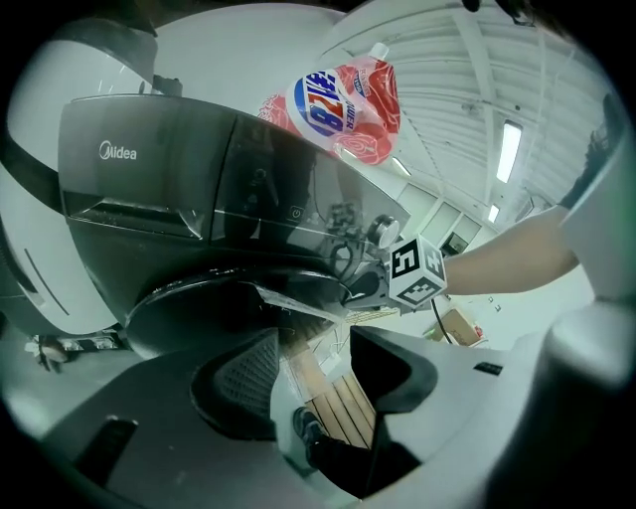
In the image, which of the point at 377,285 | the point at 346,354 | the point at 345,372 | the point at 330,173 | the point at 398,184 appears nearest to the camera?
the point at 330,173

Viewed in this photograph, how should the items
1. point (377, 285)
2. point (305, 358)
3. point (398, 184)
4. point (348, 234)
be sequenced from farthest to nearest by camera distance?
point (398, 184)
point (305, 358)
point (377, 285)
point (348, 234)

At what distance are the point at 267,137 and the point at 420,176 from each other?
5.512 m

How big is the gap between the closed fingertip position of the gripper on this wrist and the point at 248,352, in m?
0.063

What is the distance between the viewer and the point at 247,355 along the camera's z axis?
0.198 ft

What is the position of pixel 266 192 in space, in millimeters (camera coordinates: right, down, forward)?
(-47, -65, 141)

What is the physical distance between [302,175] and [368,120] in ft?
0.414

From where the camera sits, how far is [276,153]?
0.121m

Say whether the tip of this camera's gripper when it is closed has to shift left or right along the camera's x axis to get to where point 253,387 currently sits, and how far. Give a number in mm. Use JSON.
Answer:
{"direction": "left", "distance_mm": 40}

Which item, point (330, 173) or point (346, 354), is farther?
point (346, 354)

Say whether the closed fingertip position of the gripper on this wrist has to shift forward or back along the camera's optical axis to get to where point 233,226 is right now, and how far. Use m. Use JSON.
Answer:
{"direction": "forward", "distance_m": 0.036}

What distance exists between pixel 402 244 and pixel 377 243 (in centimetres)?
5.4

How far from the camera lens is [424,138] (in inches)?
82.48

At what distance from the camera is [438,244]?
4.049 meters

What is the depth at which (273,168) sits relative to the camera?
129 mm

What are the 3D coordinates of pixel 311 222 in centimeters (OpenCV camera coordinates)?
(-0.3, -4.4, 18.9)

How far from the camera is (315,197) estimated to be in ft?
0.554

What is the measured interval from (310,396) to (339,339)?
681mm

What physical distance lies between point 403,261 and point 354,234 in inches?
3.56

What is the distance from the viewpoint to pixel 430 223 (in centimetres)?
421.8

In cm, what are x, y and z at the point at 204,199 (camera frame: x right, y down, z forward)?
(-10.2, -5.4, 11.7)

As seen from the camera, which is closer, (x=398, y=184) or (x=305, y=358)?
(x=305, y=358)

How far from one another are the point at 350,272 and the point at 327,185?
203 mm

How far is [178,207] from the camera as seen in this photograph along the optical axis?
10.9 cm

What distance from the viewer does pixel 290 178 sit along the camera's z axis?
0.143 metres

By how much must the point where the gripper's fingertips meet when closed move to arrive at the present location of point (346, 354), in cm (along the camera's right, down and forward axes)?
(26.6, 76.7, 100.5)

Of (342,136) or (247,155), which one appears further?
(342,136)
